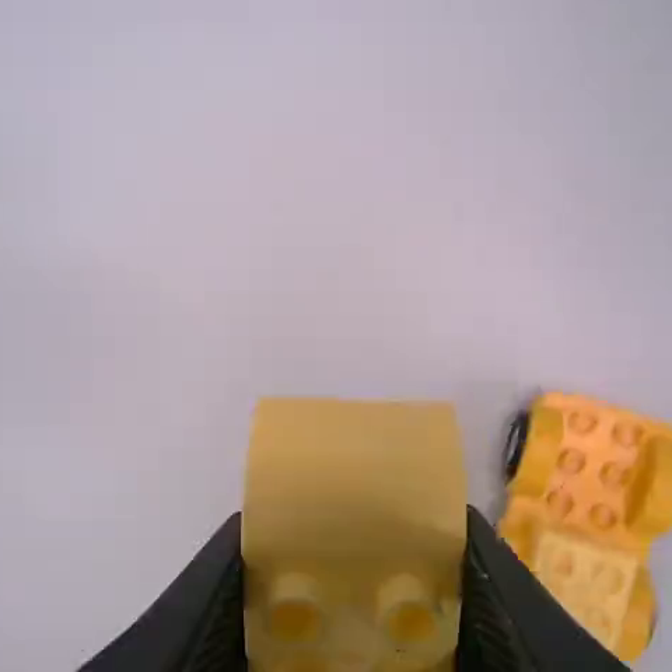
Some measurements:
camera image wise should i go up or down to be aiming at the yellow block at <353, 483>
up
